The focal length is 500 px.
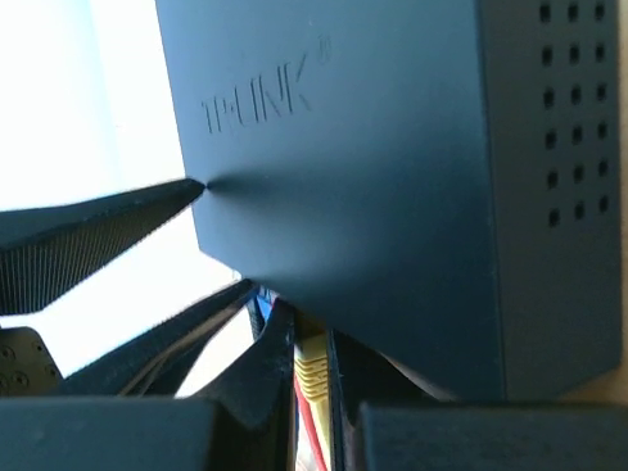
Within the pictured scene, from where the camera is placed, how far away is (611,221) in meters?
0.068

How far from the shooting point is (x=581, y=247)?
0.066 meters

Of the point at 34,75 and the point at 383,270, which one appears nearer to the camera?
the point at 383,270

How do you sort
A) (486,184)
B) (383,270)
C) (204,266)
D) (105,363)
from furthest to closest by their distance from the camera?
(204,266) → (105,363) → (383,270) → (486,184)

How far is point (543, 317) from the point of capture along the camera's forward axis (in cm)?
6.5

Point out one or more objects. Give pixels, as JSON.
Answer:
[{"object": "yellow plug", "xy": [312, 372]}]

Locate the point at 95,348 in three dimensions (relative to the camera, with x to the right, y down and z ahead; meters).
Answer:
(-0.320, 0.166, 0.728)

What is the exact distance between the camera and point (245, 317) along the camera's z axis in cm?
25.5

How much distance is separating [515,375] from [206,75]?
117 mm

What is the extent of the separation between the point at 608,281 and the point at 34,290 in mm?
157

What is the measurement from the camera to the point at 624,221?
0.224 feet

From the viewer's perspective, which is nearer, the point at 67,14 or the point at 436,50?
the point at 436,50

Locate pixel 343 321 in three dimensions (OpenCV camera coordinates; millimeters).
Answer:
(6, 18, 102)

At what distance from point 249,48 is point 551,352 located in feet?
0.288

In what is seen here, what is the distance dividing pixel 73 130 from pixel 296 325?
63.2 centimetres

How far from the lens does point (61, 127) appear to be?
2.101ft

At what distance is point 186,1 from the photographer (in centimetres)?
14.6

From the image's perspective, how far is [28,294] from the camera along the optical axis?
157 mm
